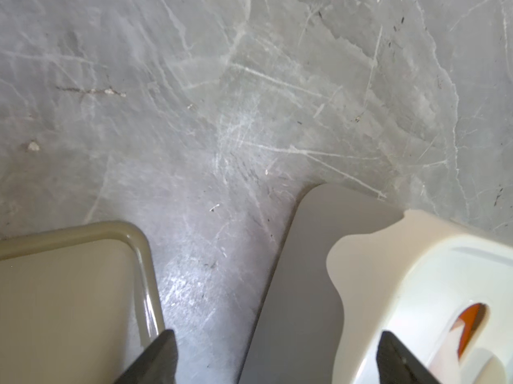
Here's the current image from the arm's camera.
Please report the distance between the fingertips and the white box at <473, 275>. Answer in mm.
approx. 114 mm
